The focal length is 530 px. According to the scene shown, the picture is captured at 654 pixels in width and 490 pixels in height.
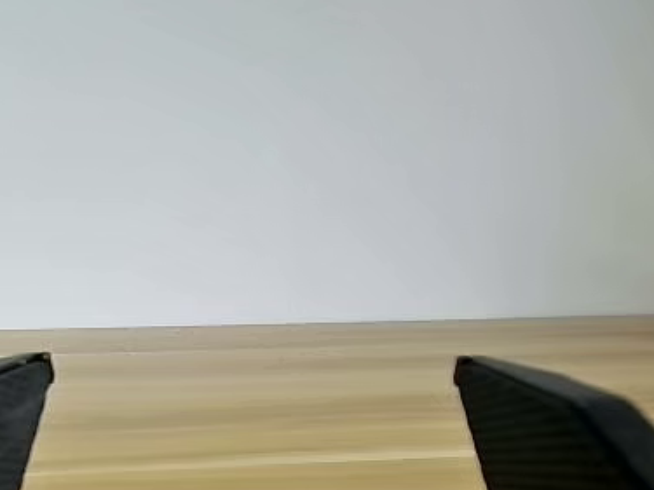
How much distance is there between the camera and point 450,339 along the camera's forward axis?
0.573 m

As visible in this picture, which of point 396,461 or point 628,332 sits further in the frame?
point 628,332

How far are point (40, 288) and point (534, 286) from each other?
1.870 ft

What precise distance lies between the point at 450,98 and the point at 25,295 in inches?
19.97

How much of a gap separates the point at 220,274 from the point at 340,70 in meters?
0.250

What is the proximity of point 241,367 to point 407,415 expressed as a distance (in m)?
0.155

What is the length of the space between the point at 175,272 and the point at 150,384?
0.584ft

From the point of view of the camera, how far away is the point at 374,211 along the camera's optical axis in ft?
2.028

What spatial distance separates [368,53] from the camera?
59.5 centimetres

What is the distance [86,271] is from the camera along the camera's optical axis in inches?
21.06

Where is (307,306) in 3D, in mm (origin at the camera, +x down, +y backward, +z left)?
(71, -608, 22)

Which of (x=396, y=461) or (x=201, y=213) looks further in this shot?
(x=201, y=213)

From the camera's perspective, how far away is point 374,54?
23.50 inches

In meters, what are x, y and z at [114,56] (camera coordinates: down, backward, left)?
(-0.188, -0.526, 0.213)

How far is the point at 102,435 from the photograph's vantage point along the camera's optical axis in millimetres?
312

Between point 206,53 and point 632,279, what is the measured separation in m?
0.568

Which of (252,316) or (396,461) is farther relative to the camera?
(252,316)

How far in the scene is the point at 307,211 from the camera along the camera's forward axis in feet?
1.959

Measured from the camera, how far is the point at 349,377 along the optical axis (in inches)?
17.66

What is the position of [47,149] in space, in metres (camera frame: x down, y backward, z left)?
(-0.099, -0.515, 0.283)

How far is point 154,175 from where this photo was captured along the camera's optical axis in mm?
546
